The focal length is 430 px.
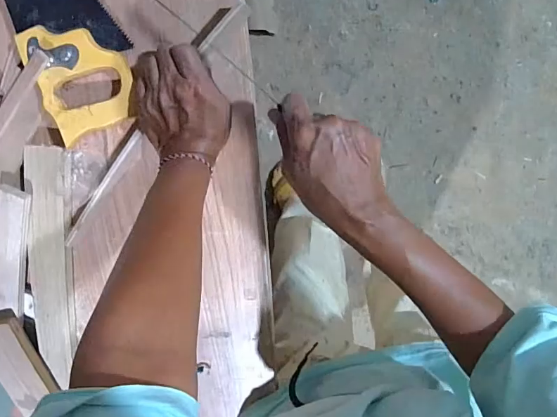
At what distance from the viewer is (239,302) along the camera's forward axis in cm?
45.5

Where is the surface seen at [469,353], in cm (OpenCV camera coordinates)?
(15.4, 10.8, 30.4)

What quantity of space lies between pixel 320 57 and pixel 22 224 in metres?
0.873

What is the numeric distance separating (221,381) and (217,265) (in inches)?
6.00

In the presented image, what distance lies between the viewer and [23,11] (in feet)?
1.195

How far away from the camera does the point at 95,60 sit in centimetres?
37.4

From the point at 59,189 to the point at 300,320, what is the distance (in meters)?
0.385

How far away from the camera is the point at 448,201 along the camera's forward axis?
3.844 feet

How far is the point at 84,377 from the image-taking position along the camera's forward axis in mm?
197

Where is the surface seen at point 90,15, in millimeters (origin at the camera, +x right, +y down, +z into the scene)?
(-179, -201, 374)

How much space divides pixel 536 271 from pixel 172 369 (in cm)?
131.6

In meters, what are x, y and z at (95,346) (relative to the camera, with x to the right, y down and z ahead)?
(-0.098, 0.073, 0.209)

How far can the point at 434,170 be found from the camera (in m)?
1.154

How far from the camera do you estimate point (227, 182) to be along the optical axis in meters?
0.420

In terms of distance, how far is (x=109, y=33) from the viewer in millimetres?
379

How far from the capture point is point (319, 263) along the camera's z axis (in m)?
0.777
